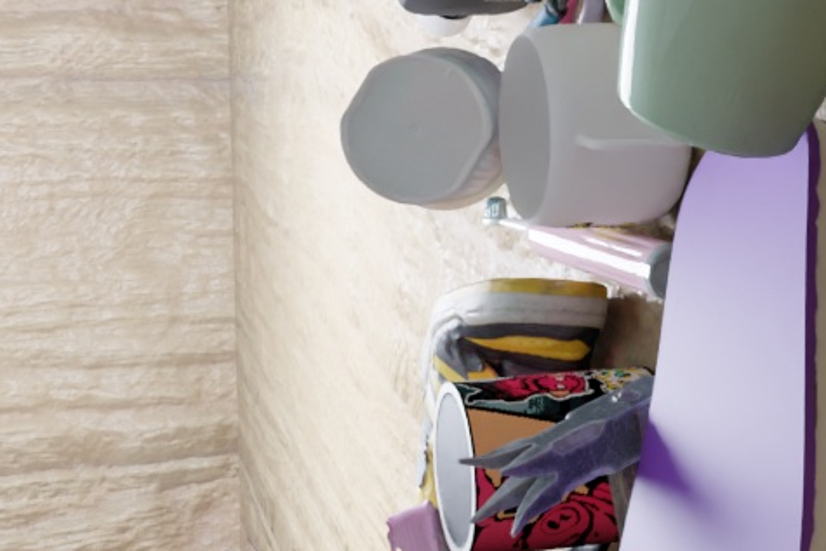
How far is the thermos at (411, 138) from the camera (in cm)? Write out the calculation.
Opposite edges: (432, 48), (432, 209)
Actual span across the view ≈ 8.7 cm
Span in pixels = 209 - 48 = 161 px
Focal length ≈ 1600 px
Distance from the camera = focal length * actual span / span in pixels = 1600 * 8.7 / 161 = 86.5 cm
